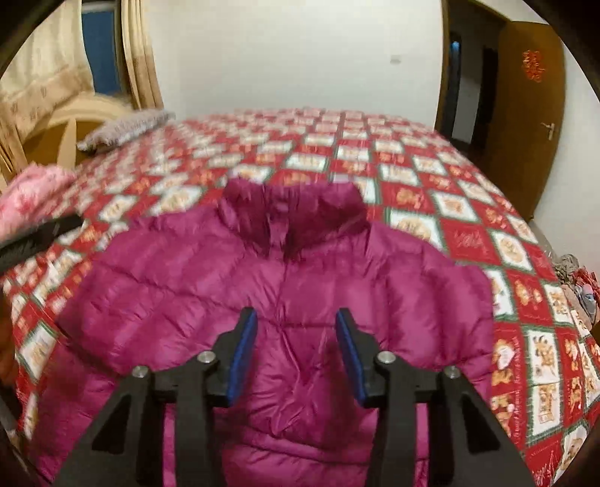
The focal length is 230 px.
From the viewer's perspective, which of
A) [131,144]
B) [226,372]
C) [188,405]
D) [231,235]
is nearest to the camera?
[188,405]

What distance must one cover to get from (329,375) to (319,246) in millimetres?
134

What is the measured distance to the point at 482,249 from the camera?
0.805 ft

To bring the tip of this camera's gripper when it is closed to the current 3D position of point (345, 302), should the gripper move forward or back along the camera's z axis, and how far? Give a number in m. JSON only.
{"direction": "forward", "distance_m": 0.051}

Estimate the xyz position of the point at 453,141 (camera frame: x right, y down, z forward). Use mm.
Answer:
(2411, -1795, 2575)

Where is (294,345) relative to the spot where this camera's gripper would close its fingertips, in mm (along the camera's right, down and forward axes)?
(-1, 26, 33)

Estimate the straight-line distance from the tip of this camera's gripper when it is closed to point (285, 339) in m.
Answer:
0.045

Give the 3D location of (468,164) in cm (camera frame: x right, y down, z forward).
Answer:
(48.8, -26.9, 47.9)

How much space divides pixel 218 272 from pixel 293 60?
1857 mm

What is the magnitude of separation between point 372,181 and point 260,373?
344 mm

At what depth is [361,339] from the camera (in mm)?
93

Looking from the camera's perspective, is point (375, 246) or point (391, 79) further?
point (391, 79)

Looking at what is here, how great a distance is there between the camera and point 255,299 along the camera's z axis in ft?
0.627

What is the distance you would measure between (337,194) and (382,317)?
4.98 inches

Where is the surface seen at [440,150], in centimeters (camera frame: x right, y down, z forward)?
(42.8, -32.2, 53.0)

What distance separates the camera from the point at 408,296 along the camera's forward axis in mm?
179

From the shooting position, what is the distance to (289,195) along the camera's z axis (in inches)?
9.38

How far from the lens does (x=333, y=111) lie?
0.874 meters

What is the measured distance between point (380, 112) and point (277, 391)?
6.513 feet

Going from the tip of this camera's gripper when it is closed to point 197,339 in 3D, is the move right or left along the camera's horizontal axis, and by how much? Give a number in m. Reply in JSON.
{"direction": "left", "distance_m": 0.073}

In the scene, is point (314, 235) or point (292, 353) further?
point (314, 235)

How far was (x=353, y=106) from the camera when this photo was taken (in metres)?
1.502

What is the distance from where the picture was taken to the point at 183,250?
229 mm

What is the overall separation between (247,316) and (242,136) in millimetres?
642

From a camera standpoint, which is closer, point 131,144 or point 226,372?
point 226,372

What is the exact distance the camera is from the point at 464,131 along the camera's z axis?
2484mm

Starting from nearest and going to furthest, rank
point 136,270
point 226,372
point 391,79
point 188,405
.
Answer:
point 188,405 → point 226,372 → point 136,270 → point 391,79
